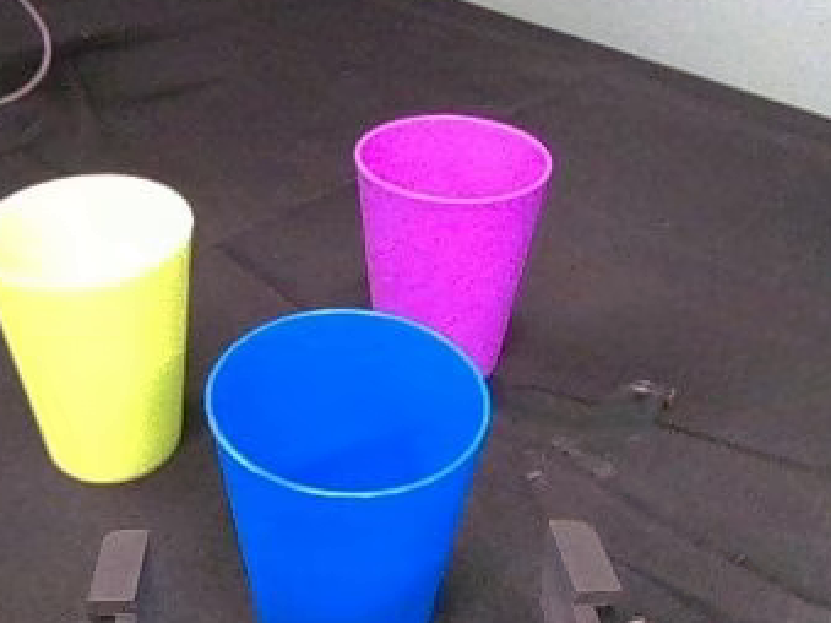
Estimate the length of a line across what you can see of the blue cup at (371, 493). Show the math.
True size: about 5.6 cm
Opposite edges: (234, 527), (477, 468)
Apparent size = sqrt((477 - 234)^2 + (527 - 468)^2) = 250 px
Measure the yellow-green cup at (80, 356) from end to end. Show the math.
True size: about 9.6 cm
Opposite edges: (80, 175), (80, 481)
Apparent size = 481 - 175 = 306 px
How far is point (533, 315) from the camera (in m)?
0.38
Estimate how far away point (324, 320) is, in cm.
24.3
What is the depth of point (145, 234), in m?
0.30
